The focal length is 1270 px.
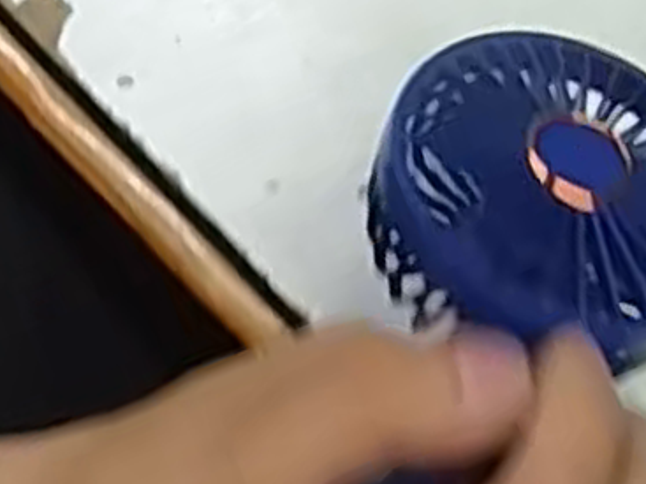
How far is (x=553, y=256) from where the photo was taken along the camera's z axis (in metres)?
0.272

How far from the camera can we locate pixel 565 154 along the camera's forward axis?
0.288 m

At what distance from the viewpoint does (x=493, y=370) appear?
247 millimetres

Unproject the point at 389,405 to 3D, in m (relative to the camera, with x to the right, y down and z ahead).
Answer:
(0.013, 0.032, 0.248)

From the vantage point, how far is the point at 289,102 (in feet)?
1.313

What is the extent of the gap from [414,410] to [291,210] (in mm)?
151

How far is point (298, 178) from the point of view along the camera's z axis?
0.391 m

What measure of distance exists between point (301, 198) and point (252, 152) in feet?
0.072

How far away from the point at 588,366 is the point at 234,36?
19.7cm

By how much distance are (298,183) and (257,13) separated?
60 millimetres

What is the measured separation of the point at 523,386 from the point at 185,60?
0.660ft

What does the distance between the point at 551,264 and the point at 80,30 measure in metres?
0.203

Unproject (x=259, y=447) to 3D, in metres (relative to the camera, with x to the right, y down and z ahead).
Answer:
(-0.012, 0.040, 0.252)

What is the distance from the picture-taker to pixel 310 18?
0.408 m

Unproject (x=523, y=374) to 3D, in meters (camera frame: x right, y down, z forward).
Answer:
(0.039, 0.026, 0.246)

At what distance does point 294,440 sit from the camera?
0.251 m

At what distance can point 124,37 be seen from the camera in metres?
0.410

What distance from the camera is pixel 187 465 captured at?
25.7 cm
